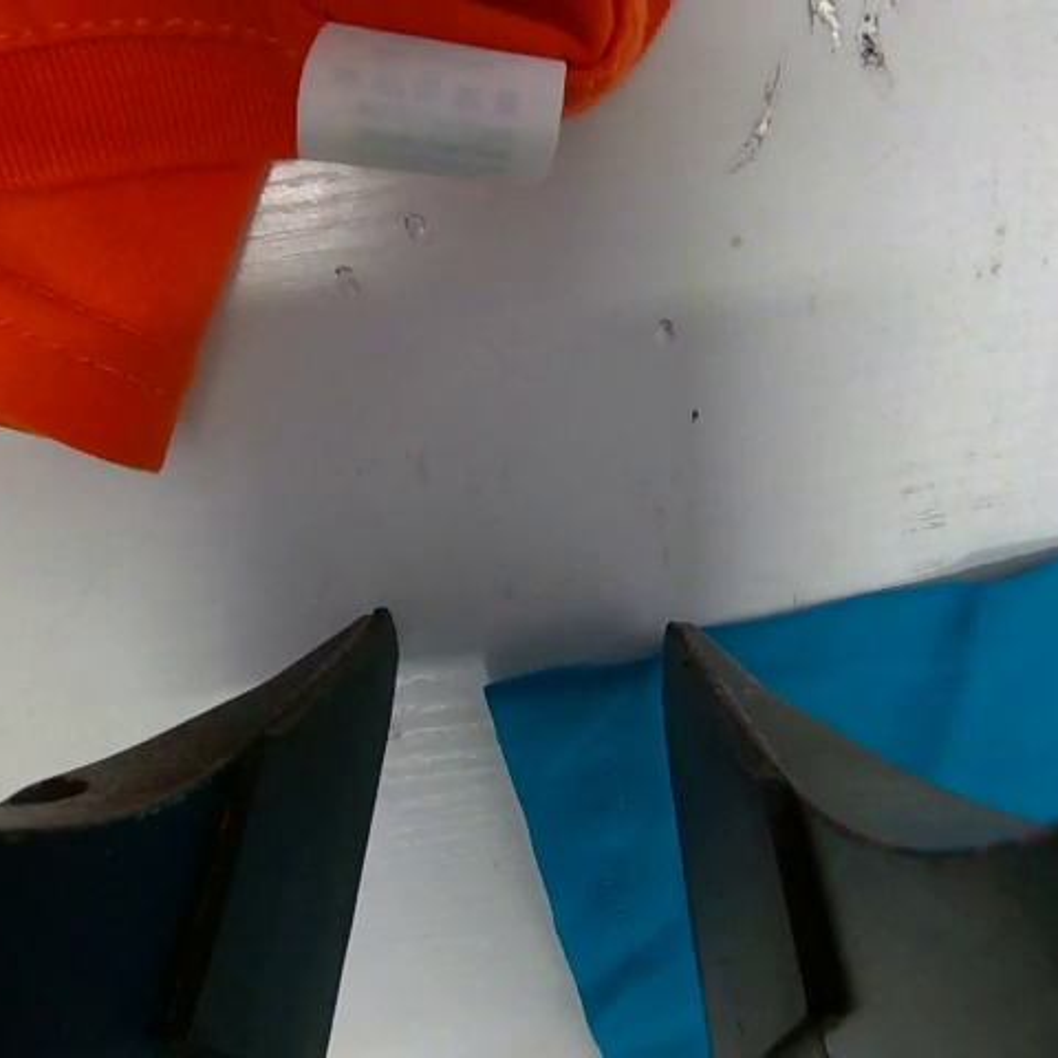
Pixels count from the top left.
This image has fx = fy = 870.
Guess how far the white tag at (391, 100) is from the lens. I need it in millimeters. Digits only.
84
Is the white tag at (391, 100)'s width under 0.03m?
Yes
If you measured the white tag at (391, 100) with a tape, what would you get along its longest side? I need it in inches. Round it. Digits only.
1
